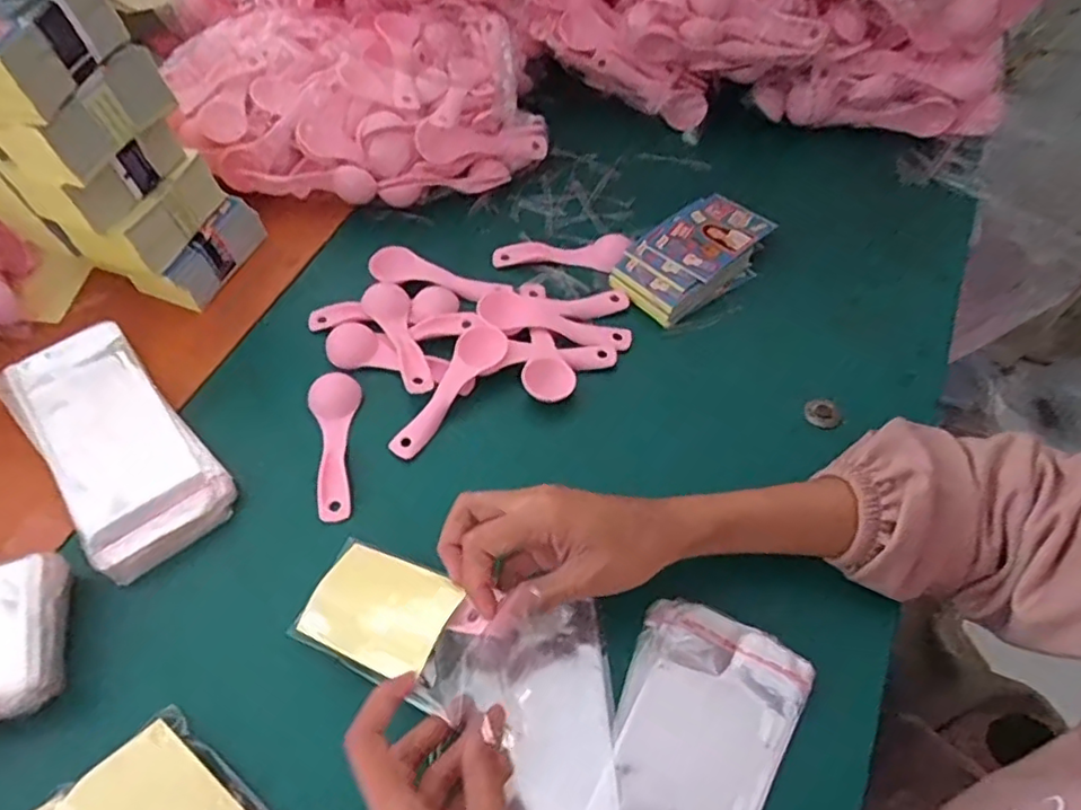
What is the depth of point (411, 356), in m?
0.489
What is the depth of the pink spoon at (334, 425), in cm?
45.5
